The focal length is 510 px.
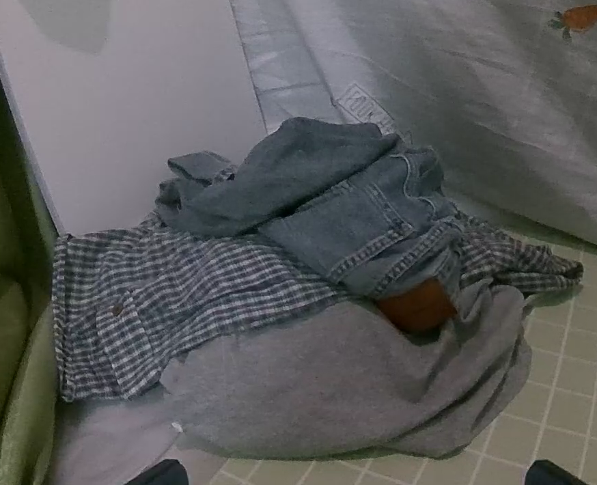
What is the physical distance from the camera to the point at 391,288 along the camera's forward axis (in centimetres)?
41.8

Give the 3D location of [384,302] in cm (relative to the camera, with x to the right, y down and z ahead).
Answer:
(7.4, 5.1, 42.7)

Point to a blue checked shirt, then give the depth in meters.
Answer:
(152,291), 0.468 meters

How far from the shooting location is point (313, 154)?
0.490 metres

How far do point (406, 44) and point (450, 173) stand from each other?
7.07 inches

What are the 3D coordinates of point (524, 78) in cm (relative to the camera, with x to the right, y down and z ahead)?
(25.2, -20.1, 52.8)

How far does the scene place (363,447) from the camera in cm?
35.2

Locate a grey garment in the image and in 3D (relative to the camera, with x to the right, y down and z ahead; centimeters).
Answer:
[344,379], at (3.6, 10.9, 39.2)

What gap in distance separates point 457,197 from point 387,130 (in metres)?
0.131

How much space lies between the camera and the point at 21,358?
1.565 feet

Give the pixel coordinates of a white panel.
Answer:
[105, 18]

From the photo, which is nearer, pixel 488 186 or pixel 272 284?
pixel 272 284

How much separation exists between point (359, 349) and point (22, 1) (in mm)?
517

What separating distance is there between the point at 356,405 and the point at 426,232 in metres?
0.161

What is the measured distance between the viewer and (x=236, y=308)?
17.26 inches

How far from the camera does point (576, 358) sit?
41.0 centimetres

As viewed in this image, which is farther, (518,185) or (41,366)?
(518,185)

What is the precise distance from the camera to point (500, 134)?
1.882 feet

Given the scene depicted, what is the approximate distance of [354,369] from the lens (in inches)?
15.67

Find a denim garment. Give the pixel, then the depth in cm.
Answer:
[330, 197], 48.0 cm

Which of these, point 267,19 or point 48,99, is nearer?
point 48,99
